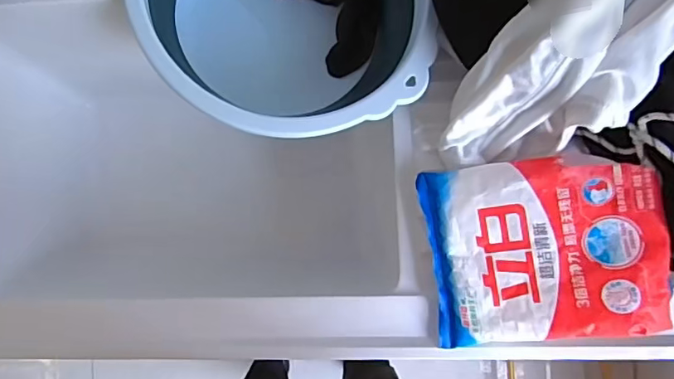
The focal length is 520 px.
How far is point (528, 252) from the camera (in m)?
0.450
